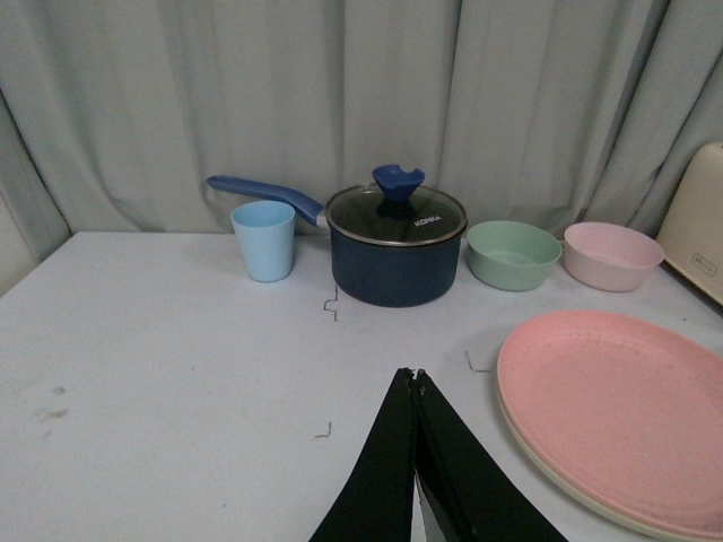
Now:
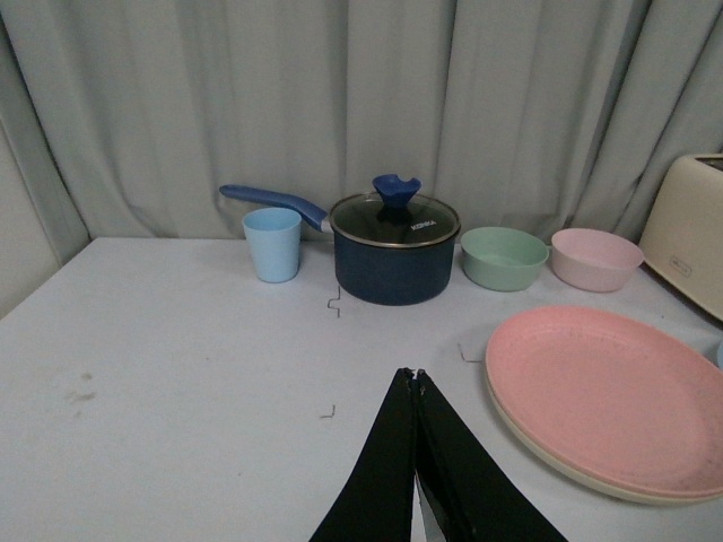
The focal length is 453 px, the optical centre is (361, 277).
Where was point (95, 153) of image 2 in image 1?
[71, 141]
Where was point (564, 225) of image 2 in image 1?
[577, 218]
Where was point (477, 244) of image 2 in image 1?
[484, 239]
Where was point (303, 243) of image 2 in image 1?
[297, 238]
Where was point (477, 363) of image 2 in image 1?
[486, 372]
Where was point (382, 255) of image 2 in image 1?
[382, 254]
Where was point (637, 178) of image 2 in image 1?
[657, 169]
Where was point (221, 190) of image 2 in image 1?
[209, 181]
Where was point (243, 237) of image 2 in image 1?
[232, 232]
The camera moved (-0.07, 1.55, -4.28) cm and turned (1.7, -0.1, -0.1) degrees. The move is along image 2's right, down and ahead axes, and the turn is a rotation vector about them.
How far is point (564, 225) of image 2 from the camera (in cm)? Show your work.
Same point in image 1: (577, 218)
Lens distortion: small
Corrected for the turn = (577, 218) rotated by (-1.7, 0.1, 0.1) degrees = (577, 232)
Shift in x = 577 - 564 = 13 px
Pixels from centre = 577 - 361 = 216 px
Depth = (focal length * move right - pixels from centre * move ahead) / shift = (453 * (-0.07) - 216 * (-4.28)) / 13 = (-31.71 - (-924.48)) / 13 = 892.77 / 13 = 68.7 cm
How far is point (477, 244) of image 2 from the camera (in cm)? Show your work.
Same point in image 1: (484, 239)
Lens distortion: small
Corrected for the turn = (484, 239) rotated by (-1.7, 0.1, 0.1) degrees = (485, 253)
Shift in y = 253 - 244 = 9 px, too small to triangulate
Depth: about 65.8 cm
